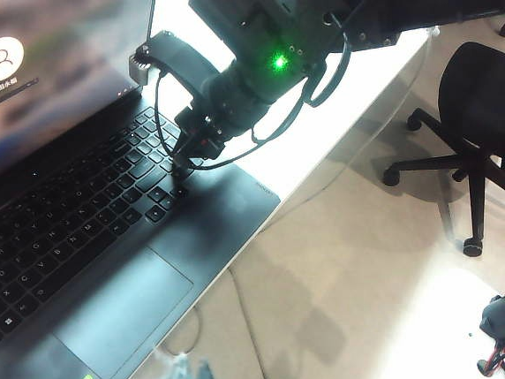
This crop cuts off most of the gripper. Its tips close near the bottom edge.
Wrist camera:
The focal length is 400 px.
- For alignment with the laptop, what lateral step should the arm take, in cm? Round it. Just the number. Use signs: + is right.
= -15
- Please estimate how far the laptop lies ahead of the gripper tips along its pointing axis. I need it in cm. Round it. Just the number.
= 28
